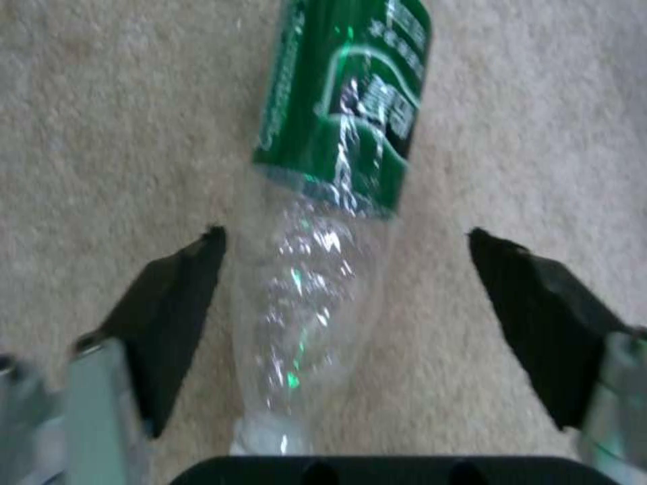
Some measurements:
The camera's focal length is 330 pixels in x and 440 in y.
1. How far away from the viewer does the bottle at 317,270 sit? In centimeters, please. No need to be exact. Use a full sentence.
From where the picture was taken, the bottle at 317,270 is about 12 centimeters away.
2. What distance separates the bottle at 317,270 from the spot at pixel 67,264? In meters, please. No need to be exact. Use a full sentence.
The vector from the bottle at 317,270 to the spot at pixel 67,264 has a length of 0.10 meters.
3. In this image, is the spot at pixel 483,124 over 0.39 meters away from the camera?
No
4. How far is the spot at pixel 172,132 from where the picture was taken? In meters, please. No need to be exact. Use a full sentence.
The distance between the lens and the spot at pixel 172,132 is 0.14 meters.
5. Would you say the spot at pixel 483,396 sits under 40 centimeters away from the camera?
Yes
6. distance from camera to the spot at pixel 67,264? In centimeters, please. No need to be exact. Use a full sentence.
The estimated depth of the spot at pixel 67,264 from the camera is 13 centimeters.
